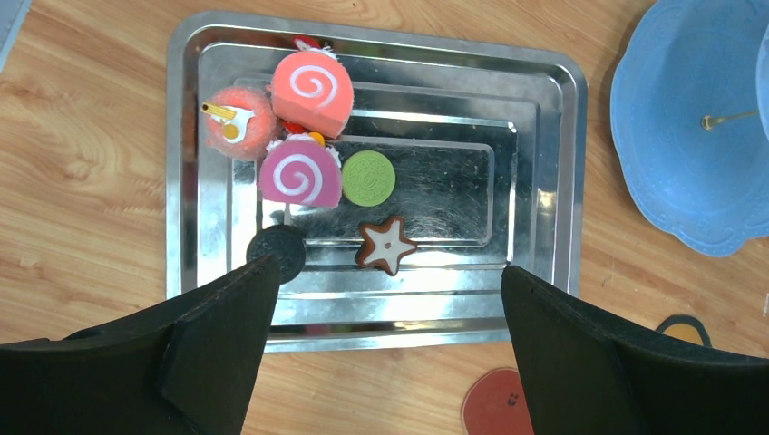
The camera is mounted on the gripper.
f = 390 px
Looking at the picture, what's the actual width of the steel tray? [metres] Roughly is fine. The steel tray measures 0.35 metres across.
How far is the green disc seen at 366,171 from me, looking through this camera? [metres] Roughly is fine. Seen from the camera, the green disc seen at 366,171 lies at a depth of 0.32 metres.
